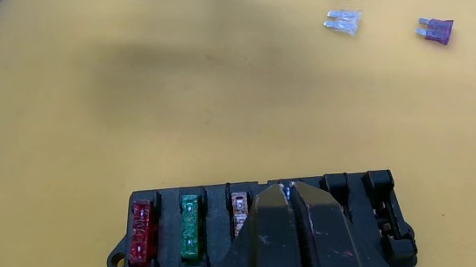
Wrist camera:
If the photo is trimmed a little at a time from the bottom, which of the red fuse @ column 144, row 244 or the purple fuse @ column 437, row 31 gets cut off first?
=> The red fuse.
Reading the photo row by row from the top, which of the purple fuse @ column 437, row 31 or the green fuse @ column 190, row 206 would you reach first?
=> The purple fuse.
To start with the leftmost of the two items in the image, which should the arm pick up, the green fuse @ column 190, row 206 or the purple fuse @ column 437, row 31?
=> The green fuse.
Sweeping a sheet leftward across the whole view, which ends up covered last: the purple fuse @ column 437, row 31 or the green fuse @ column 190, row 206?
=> The green fuse.
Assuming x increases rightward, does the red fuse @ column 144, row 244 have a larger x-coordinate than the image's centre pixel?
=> No.
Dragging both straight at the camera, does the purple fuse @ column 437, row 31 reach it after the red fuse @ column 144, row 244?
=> Yes.
